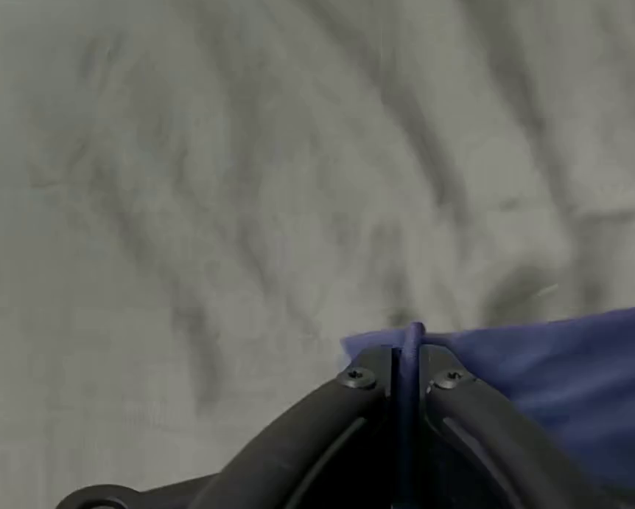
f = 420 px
closer one? the surface at (47,56) / the surface at (306,298)
Answer in a sentence. The surface at (306,298) is closer.
Tell me the distance from the viewpoint to the surface at (183,371). Tell me briefly. 0.141 metres.
Give the depth of the surface at (625,33) relative to the camera. Tell me briefly. Estimated at 0.153 metres.
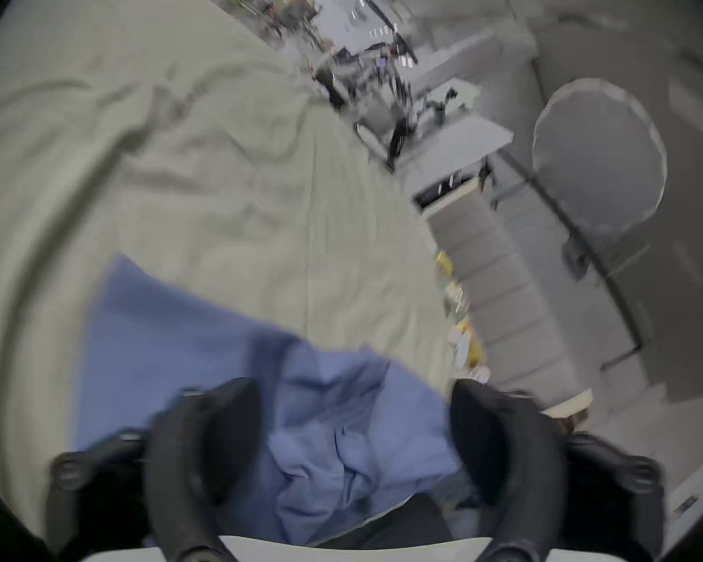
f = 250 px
closer one? the surface at (374,264) / the surface at (398,152)
Answer in a sentence. The surface at (374,264) is closer.
Tell me the distance from the viewpoint to the surface at (460,261). Tell me briefly. 1.084 metres.
Give the depth of the surface at (423,119) relative to the camera. Tell me briefly. Estimated at 2.349 metres.
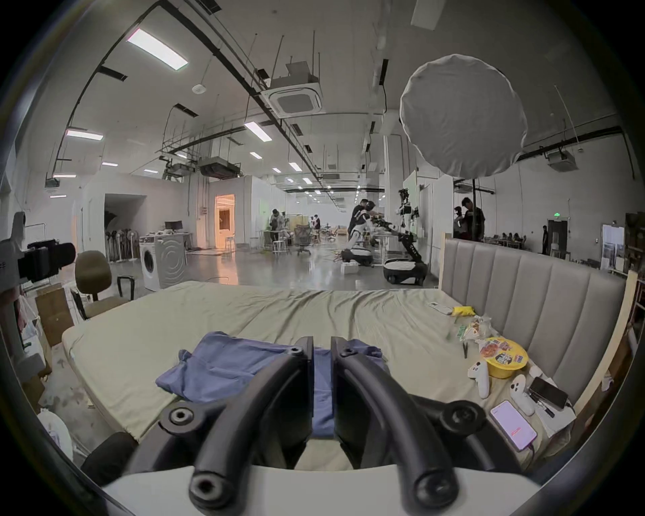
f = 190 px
closer one? the surface at (295,275) / the surface at (228,260)
Answer in a sentence. The surface at (295,275) is closer.
Tell me the distance from the viewpoint to the surface at (470,142). Tell me briefly. 0.792 metres.
Give the depth of the surface at (445,391) relative to the camera. Tell me briefly. Estimated at 0.354 metres.
